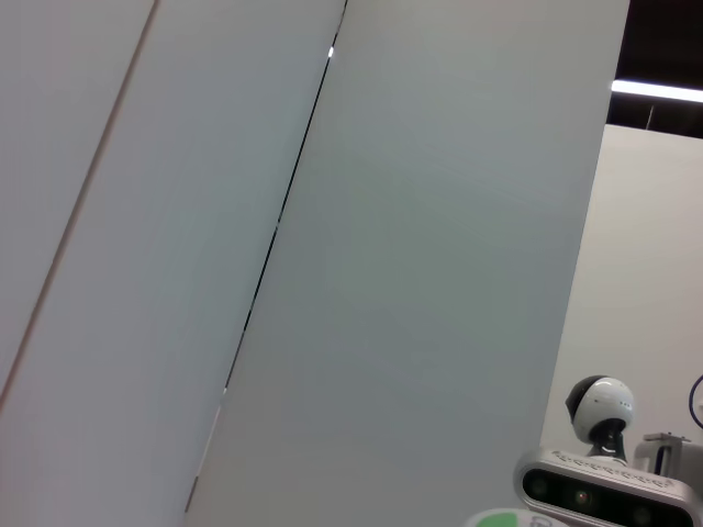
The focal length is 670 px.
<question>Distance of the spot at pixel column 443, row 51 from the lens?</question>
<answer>roughly 35.9 in</answer>
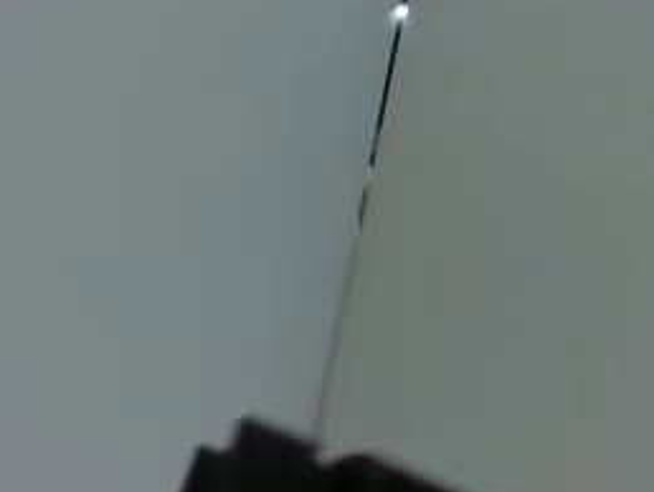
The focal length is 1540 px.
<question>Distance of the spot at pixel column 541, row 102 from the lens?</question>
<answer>roughly 34.2 in</answer>
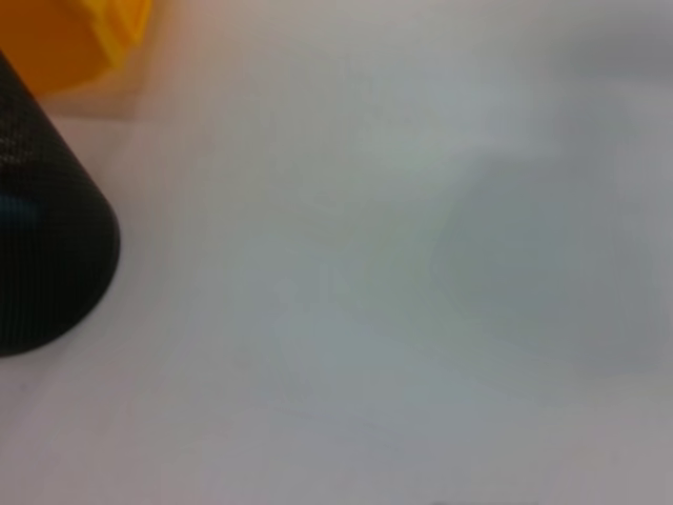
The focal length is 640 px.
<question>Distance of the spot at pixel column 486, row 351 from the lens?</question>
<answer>roughly 8.8 in</answer>
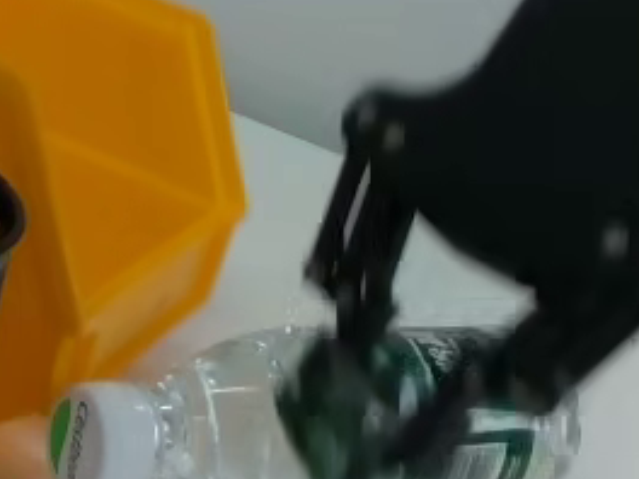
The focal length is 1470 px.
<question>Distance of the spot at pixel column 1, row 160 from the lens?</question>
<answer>roughly 15.2 in</answer>
